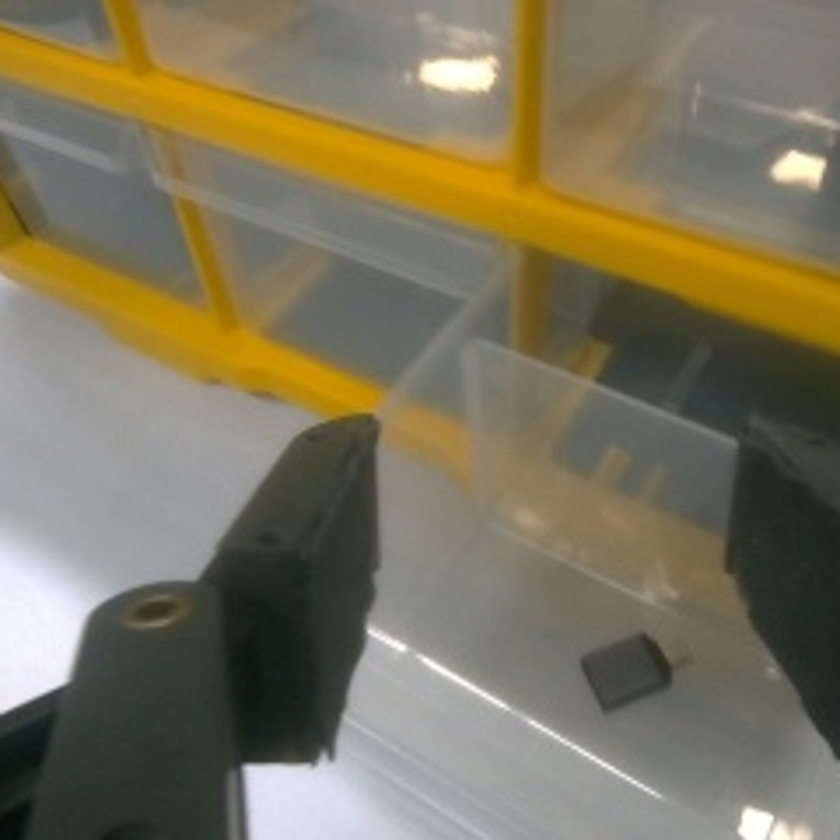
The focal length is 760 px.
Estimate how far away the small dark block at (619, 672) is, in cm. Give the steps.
Physical span ≈ 1.9 cm
Opposite edges: (592, 684), (663, 654)
Span in the image = √((663 − 592)² + (684 − 654)²) = 77 px
Depth = focal length × physical span ÷ span in the image = 760 × 1.9 ÷ 77 = 18.8 cm
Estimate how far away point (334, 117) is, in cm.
19.1
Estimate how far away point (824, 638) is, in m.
0.085
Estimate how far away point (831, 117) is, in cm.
13.2
